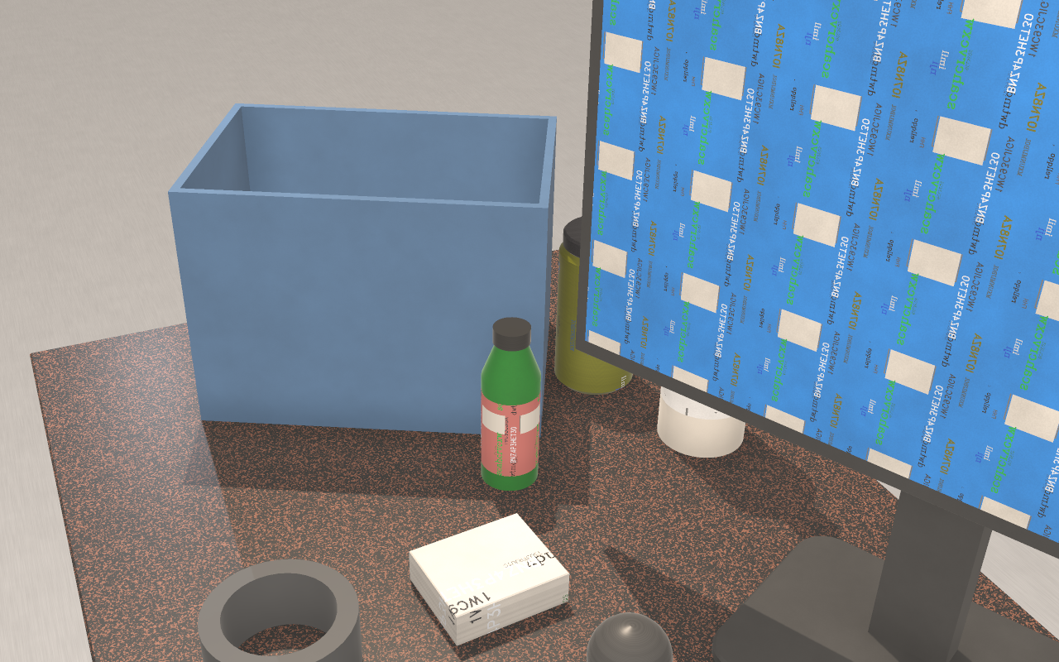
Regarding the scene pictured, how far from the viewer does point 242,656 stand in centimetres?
74.6

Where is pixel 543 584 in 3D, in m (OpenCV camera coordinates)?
(0.010, 0.180, 0.838)

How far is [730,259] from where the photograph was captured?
766mm

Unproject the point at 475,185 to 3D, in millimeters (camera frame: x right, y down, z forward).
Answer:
(-52, -138, 1126)

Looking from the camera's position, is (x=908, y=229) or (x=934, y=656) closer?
(x=908, y=229)

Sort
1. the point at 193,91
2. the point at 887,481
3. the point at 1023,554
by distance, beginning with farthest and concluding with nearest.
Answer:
1. the point at 193,91
2. the point at 1023,554
3. the point at 887,481

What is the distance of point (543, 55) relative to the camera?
4.360m

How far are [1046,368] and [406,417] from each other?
21.50 inches

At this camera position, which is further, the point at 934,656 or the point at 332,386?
the point at 332,386

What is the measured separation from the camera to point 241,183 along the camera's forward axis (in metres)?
1.109

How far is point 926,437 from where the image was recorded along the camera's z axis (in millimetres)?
725

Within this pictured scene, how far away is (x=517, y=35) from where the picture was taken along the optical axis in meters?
4.561

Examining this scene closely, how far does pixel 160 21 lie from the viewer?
15.104 ft

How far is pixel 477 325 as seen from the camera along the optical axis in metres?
0.980

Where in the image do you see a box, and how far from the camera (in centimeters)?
[488,578], 84.1 centimeters

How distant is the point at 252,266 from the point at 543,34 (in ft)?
12.427

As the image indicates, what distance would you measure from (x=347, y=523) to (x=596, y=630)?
0.807 feet

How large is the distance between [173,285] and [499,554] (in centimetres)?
212.8
